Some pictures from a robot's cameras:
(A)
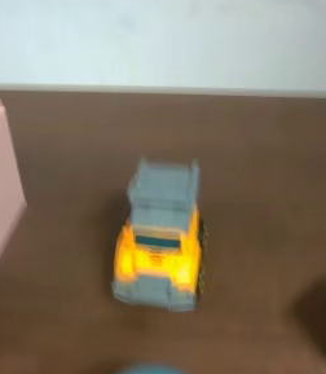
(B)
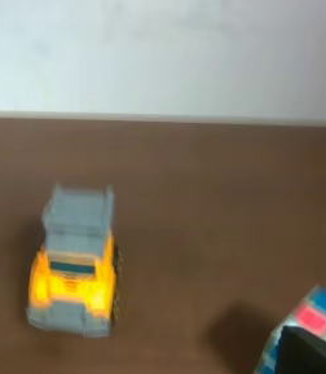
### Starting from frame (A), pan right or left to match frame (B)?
Right.

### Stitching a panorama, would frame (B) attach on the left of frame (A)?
No.

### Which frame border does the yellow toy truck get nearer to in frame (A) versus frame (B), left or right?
Right.

